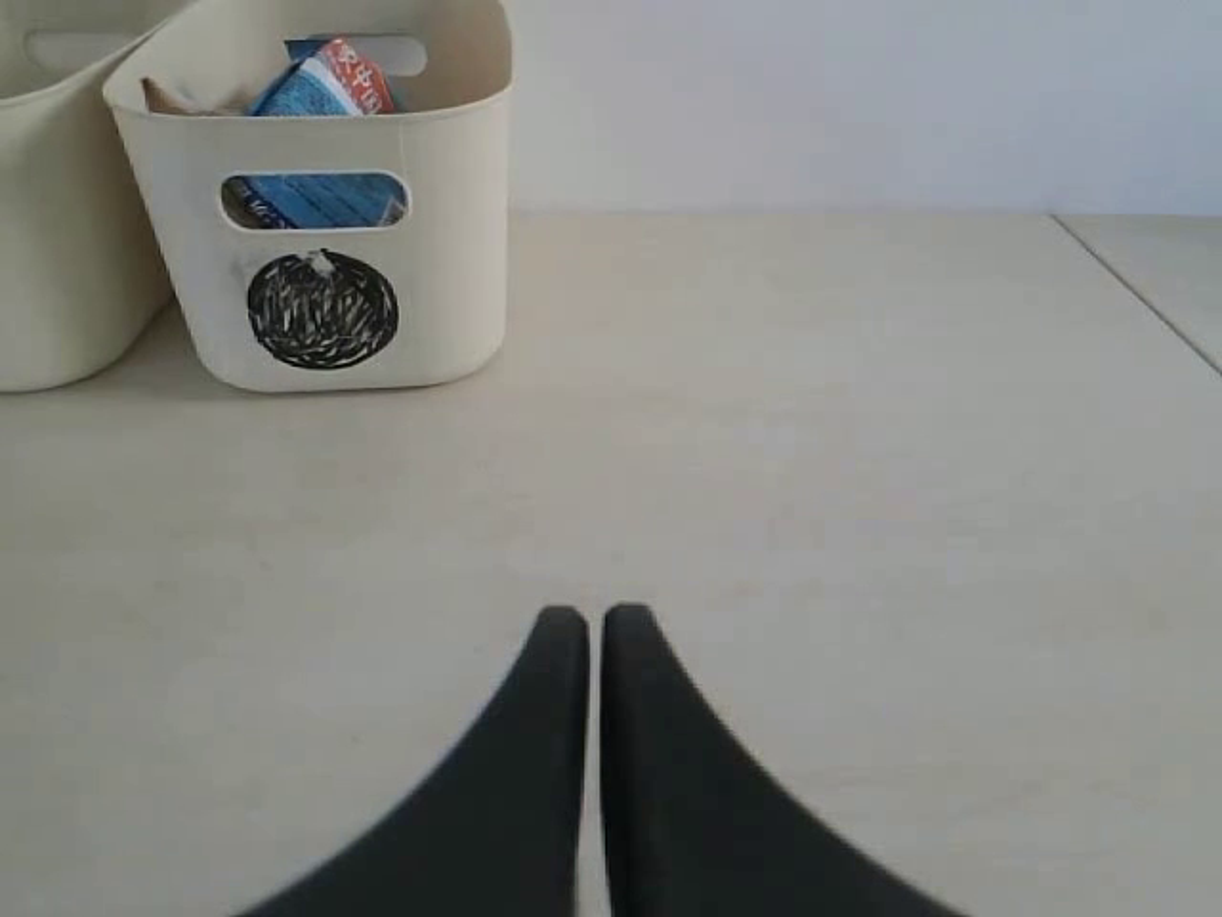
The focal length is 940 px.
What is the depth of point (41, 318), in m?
0.45
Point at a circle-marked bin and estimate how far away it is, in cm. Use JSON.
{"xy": [426, 276], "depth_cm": 43.5}
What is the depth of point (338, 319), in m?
0.44
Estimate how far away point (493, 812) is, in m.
0.07
